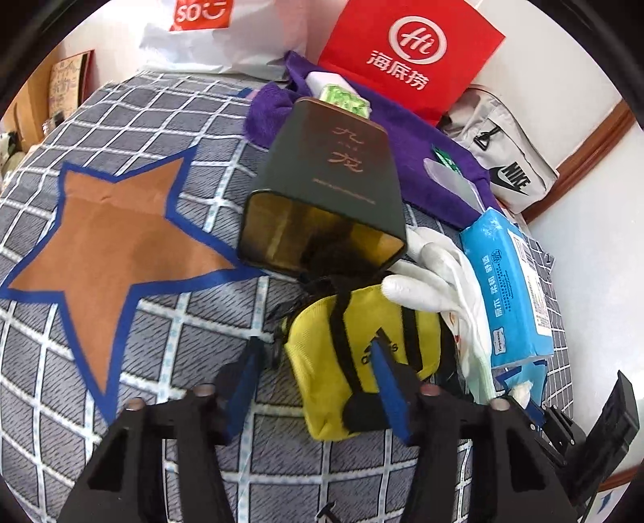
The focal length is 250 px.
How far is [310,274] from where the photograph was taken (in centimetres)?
14.7

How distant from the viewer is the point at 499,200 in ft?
1.374

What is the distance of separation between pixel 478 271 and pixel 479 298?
0.083 meters

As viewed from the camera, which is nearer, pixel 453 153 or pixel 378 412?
pixel 378 412

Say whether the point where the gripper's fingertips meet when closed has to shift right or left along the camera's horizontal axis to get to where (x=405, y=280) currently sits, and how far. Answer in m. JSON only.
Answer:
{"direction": "right", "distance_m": 0.043}

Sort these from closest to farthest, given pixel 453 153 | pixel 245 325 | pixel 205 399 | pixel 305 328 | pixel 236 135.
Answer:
pixel 205 399 < pixel 305 328 < pixel 245 325 < pixel 236 135 < pixel 453 153

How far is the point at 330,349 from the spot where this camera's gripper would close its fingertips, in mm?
22

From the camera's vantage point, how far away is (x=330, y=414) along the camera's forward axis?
3.75 inches

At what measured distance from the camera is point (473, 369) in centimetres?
13.6

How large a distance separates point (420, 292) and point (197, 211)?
0.459 feet

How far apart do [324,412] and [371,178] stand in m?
0.115

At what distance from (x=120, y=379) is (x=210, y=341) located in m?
0.055

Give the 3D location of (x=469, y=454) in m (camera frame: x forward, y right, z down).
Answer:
(0.138, 0.126, 0.145)

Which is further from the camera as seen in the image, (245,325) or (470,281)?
(470,281)

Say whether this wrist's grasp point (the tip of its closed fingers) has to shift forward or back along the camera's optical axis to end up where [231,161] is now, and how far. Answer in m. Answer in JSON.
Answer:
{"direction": "forward", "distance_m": 0.035}

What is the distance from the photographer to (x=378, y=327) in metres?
0.130

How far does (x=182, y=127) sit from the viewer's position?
16.9 centimetres

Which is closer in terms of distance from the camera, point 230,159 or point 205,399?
point 205,399

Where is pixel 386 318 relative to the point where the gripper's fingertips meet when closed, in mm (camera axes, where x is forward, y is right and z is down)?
(2, 38, -13)

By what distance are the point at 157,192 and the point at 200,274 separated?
0.071 meters

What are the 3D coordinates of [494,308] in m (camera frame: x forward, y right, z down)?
(0.189, 0.166, 0.027)

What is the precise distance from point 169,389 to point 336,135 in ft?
0.538

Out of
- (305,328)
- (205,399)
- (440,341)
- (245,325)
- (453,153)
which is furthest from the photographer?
(453,153)

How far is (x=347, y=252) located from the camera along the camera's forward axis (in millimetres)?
123

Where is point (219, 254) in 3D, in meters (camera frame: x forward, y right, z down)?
(0.136, -0.057, -0.014)

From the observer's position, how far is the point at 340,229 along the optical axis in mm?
108

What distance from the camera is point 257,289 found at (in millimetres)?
137
